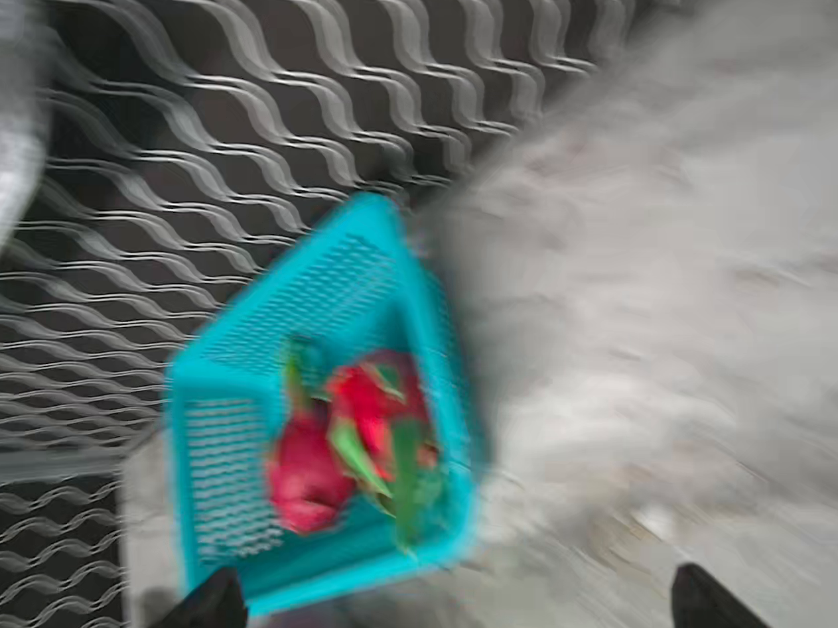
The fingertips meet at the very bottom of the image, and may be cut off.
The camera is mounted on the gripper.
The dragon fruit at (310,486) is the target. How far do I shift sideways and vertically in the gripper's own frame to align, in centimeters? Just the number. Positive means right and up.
[-14.1, -20.0]
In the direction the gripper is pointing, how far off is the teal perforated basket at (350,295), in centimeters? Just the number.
36.8
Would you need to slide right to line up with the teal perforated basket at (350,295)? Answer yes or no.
no
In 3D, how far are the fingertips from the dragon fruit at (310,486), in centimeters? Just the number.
34.5
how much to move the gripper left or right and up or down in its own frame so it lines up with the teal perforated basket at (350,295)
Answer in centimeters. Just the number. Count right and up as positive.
[-12.0, -7.6]
